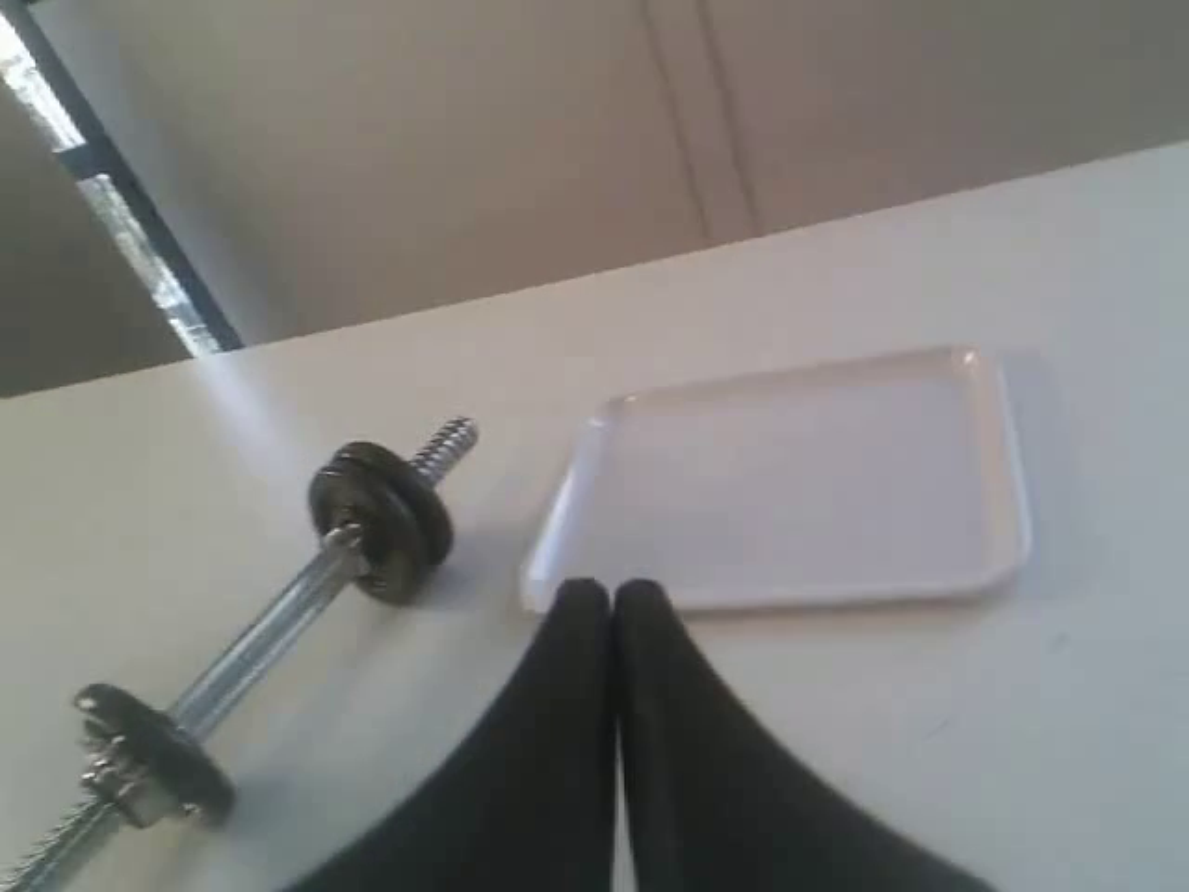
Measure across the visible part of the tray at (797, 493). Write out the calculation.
Real size ≈ 26.3 cm
Opposite edges: (548, 512), (1021, 465)
Size in pixels = √((1021 - 548)² + (512 - 465)²) = 475 px
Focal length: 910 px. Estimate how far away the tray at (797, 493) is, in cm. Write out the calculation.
Depth = focal length × real size / size in pixels = 910 × 26.3 / 475 = 50.4 cm
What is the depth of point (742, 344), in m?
0.663
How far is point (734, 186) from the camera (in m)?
1.147
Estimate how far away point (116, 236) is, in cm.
147.9
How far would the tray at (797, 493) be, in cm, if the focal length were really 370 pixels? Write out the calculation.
Depth = focal length × real size / size in pixels = 370 × 26.3 / 475 = 20.5 cm
